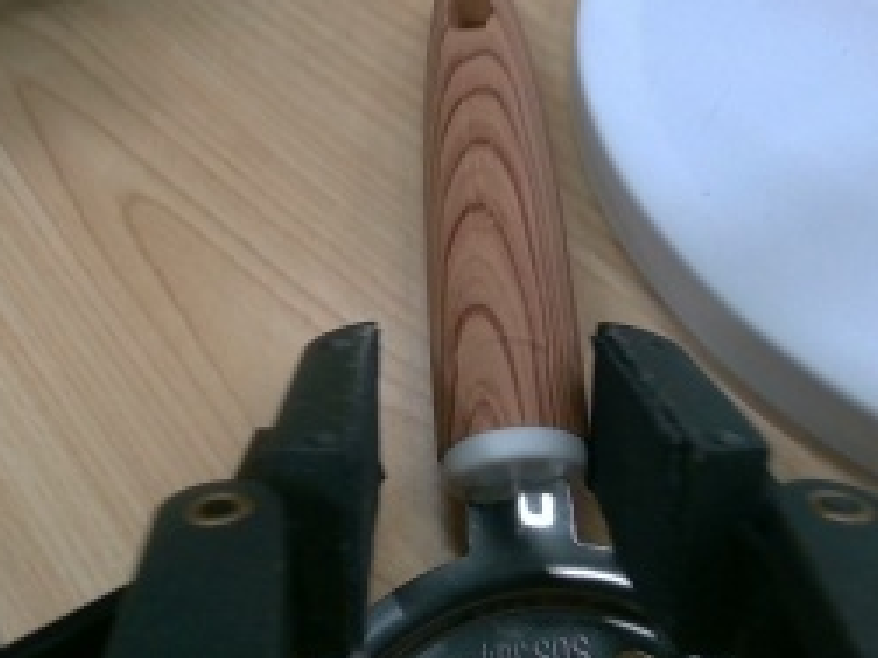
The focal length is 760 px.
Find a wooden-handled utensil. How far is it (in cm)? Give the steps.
Location: (494, 239)
Edges: (423, 215), (563, 208)
Size in the image = sqrt((563 - 423)**2 + (215 - 208)**2) = 140 px
True size ~ 2.3 cm
Distance = focal length * true size / size in the image = 760 * 2.3 / 140 = 12.5 cm
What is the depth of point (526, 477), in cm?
8.9
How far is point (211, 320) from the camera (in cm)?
13.4
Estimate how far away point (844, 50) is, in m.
0.147
